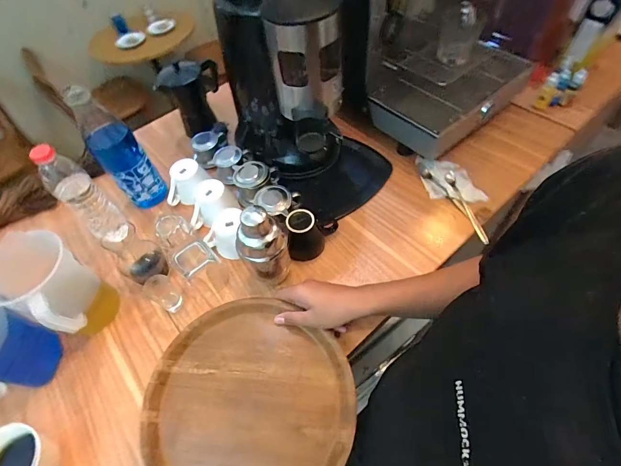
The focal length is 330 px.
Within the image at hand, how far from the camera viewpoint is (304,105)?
554mm

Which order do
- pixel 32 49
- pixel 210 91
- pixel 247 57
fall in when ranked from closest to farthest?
pixel 247 57 < pixel 210 91 < pixel 32 49

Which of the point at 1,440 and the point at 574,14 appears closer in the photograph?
the point at 1,440

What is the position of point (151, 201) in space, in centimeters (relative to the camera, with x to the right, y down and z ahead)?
(-34.6, -6.8, 71.5)

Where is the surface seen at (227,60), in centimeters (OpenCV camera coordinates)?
(-16.5, -34.5, 65.4)

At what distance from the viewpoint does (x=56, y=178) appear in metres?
0.54

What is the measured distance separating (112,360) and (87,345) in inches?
2.35

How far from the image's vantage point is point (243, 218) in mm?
470

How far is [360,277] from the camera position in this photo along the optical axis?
0.60 meters

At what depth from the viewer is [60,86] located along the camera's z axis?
1.90 m

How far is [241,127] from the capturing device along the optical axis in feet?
2.53

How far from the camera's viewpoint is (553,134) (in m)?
0.72

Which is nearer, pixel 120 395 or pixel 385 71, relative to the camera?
pixel 120 395

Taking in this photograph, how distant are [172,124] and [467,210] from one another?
75.1 cm

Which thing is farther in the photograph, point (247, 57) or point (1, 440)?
point (247, 57)

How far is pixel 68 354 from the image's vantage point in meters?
0.55

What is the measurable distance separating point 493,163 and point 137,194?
0.75m

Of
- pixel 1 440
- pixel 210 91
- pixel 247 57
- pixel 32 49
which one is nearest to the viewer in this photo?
pixel 1 440

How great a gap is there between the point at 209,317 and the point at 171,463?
19.5cm

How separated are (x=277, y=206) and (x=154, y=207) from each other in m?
0.30

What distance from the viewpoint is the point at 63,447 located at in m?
0.47

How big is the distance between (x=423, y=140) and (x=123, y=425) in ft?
2.42

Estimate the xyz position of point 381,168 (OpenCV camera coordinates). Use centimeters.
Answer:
(15.8, -14.4, 73.4)
